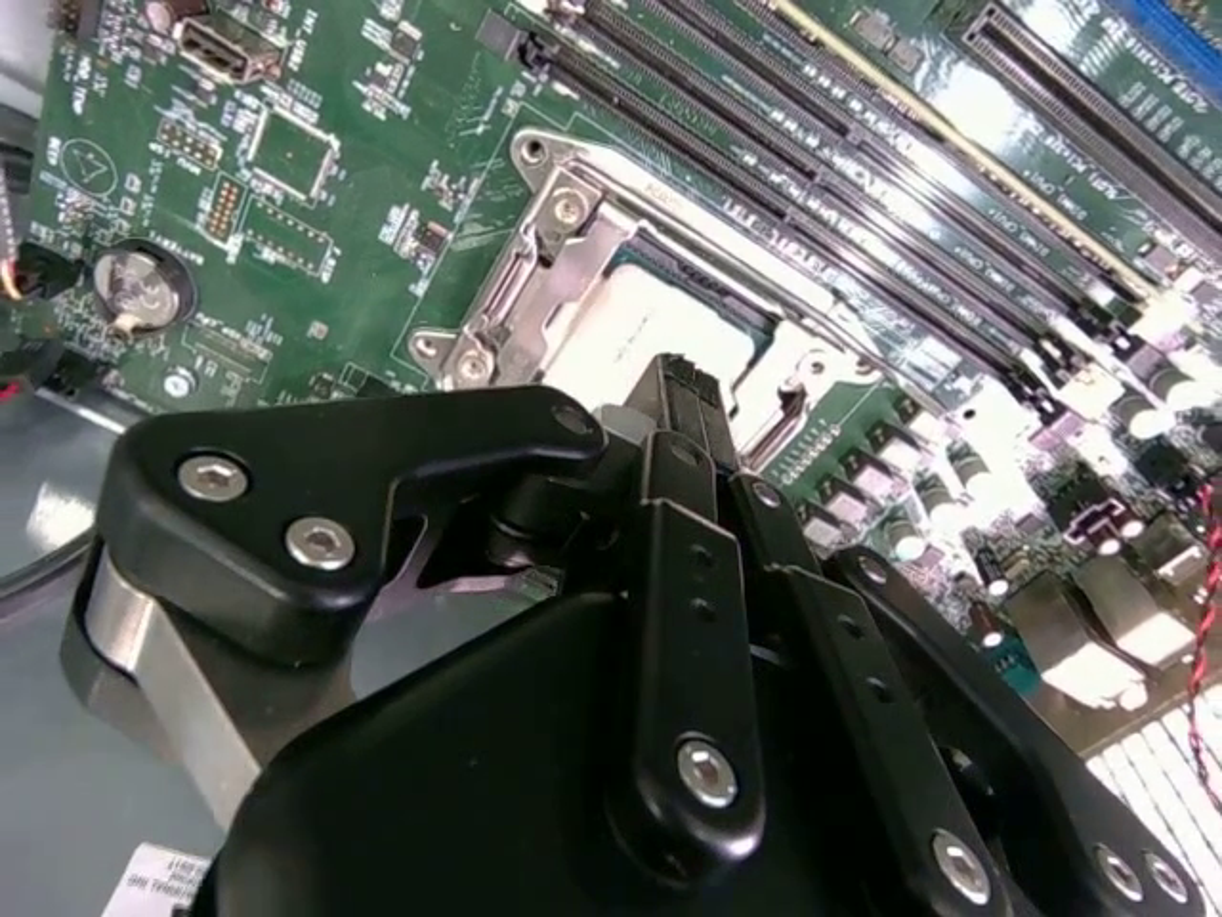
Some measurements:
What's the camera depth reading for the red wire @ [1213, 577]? 176 mm.
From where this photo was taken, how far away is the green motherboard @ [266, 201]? 173 mm.
